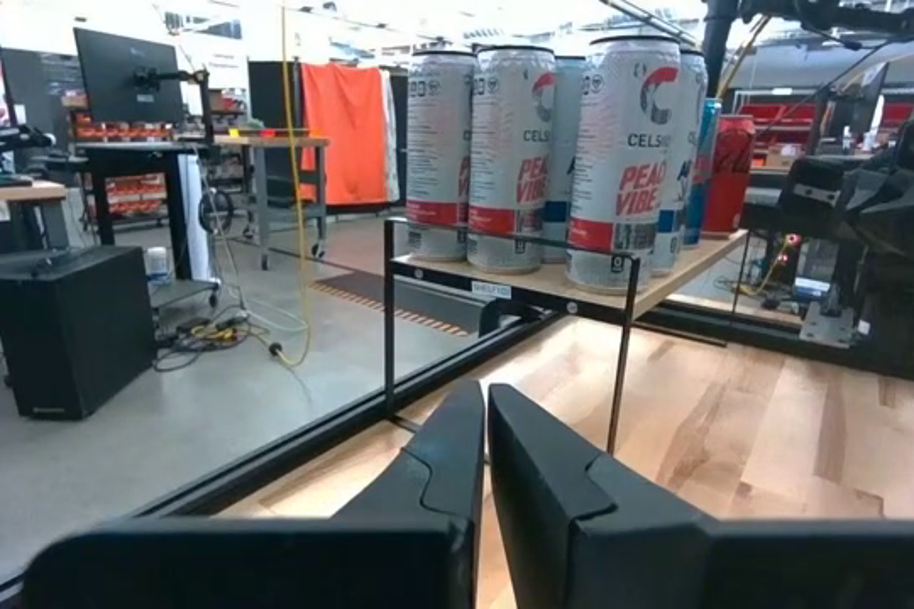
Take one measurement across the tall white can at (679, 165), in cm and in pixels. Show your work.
Real size ~ 15.4 cm
Endpoints: (665, 273), (696, 50)
Size in pixels = sqrt((696 - 665)**2 + (273 - 50)**2) = 225 px
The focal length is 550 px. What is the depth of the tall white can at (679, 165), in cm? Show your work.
Depth = focal length * real size / size in pixels = 550 * 15.4 / 225 = 37.6 cm
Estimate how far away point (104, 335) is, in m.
2.186
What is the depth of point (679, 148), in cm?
38.0
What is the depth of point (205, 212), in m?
3.418
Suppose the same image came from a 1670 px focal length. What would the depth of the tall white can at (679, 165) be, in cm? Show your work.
Depth = focal length * real size / size in pixels = 1670 * 15.4 / 225 = 114.3 cm
